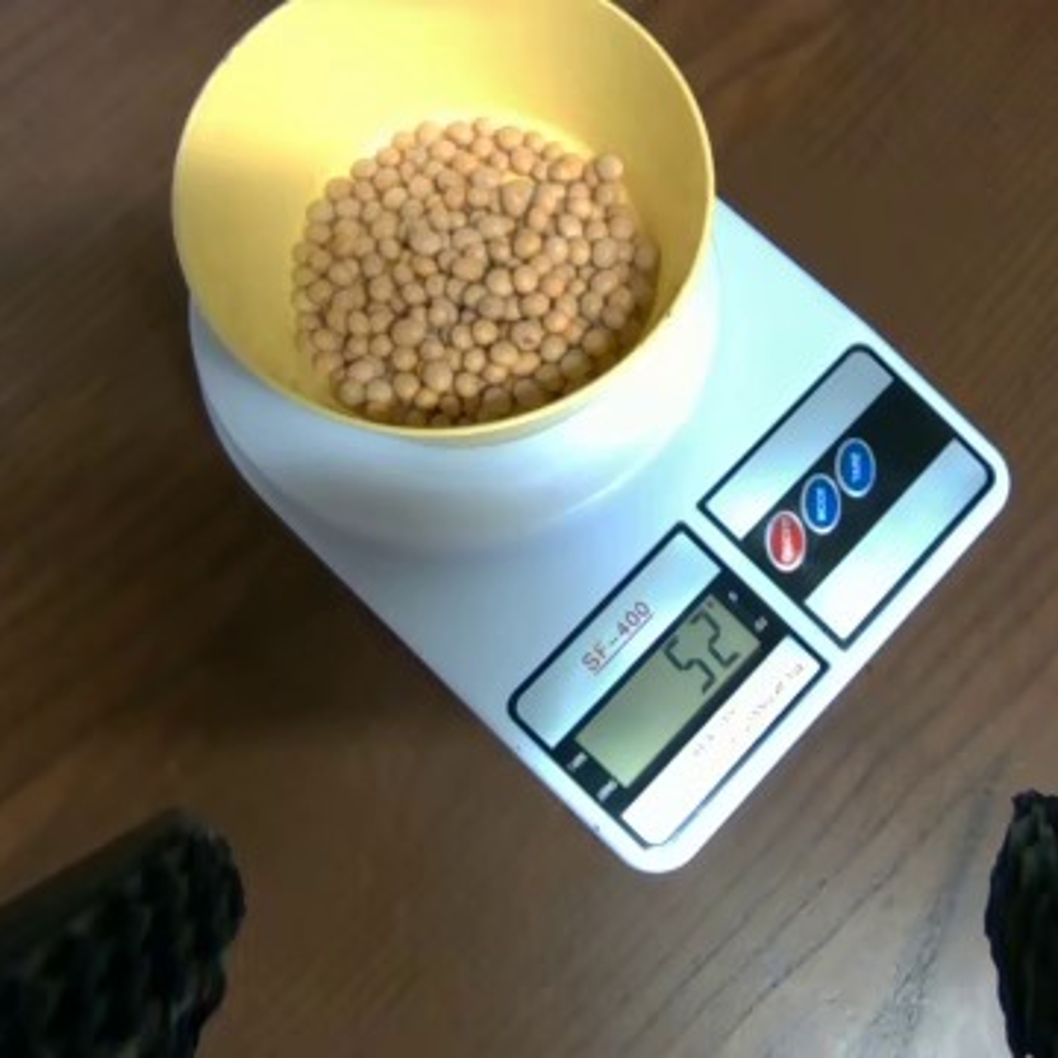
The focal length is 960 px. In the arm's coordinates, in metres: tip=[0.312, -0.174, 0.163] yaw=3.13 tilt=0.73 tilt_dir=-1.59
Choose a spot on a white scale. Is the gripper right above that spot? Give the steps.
White scale: at (648, 592)
Going straight down, the gripper lands at: (611, 825)
Error right in the picture ~ 0.009 m
Error up in the picture ~ 0.059 m
Picture right, in the arm's axes = (cos(yaw), sin(yaw)) = (cos(3.13), sin(3.13)) = (-1.000, 0.012)
Picture up, in the arm's axes = (-sin(yaw), cos(yaw)) = (-0.012, -1.000)
Move = error right * picture right + error up * picture up = 0.009 * (-1.000, 0.012) + 0.059 * (-0.012, -1.000) = (-0.010, -0.059) m
New position = tip + move = (0.312, -0.174) + (-0.010, -0.059) = (0.302, -0.233) m
Distance to move = sqrt((-0.010)**2 + (-0.059)**2) = 0.060 m
Lined up (within 0.02 m)? 0.060 >= 0.02, so no
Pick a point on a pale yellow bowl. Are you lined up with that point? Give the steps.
Pale yellow bowl: at (354, 69)
Going straight down, the gripper lands at: (611, 825)
Error right in the picture ~ -0.065 m
Error up in the picture ~ 0.177 m
Picture right, in the arm's axes = (cos(yaw), sin(yaw)) = (cos(3.13), sin(3.13)) = (-1.000, 0.012)
Picture up, in the arm's axes = (-sin(yaw), cos(yaw)) = (-0.012, -1.000)
Move = error right * picture right + error up * picture up = -0.065 * (-1.000, 0.012) + 0.177 * (-0.012, -1.000) = (0.063, -0.178) m
New position = tip + move = (0.312, -0.174) + (0.063, -0.178) = (0.375, -0.352) m
Distance to move = sqrt(0.063**2 + (-0.178)**2) = 0.189 m
Lined up (within 0.02 m)? 0.189 >= 0.02, so no
